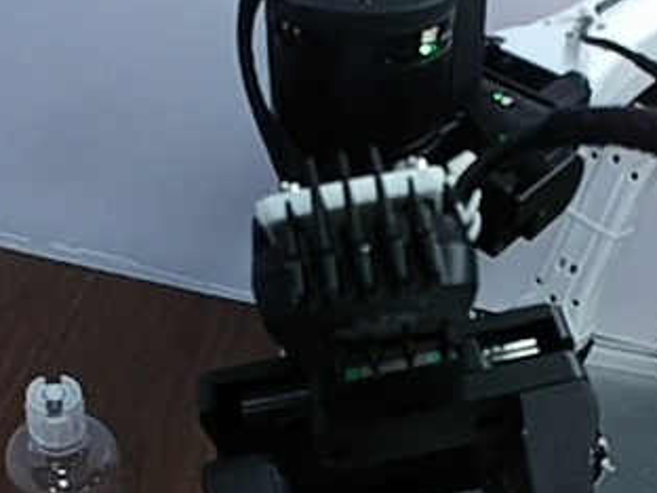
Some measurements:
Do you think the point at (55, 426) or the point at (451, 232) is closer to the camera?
The point at (451, 232), I think.
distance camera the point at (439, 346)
Estimated at 15.7 centimeters.
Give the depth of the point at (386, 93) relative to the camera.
19.3 centimeters from the camera.
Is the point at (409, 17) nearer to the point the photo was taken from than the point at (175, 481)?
Yes
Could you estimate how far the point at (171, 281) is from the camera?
81.3 centimeters from the camera.
